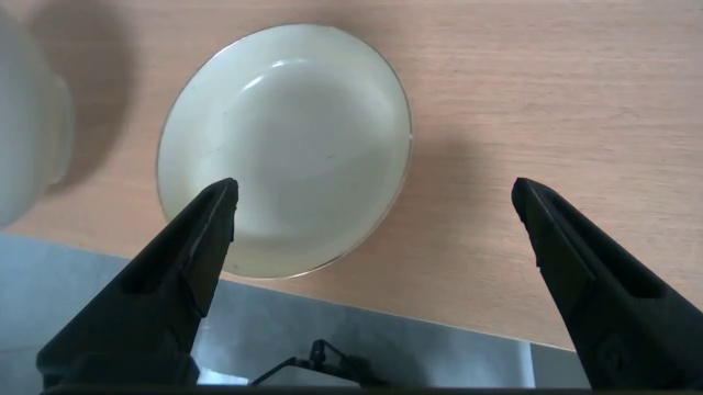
Identify the one closer to the camera: the spot at pixel [24, 301] or the spot at pixel [423, 358].
a. the spot at pixel [423, 358] b. the spot at pixel [24, 301]
b
dist the spot at pixel [423, 358] to the spot at pixel [208, 347]?
a. 295 mm b. 419 mm c. 208 mm d. 594 mm
d
How far from the camera would you say the spot at pixel [30, 350] is?
a. 583 mm b. 377 mm
a
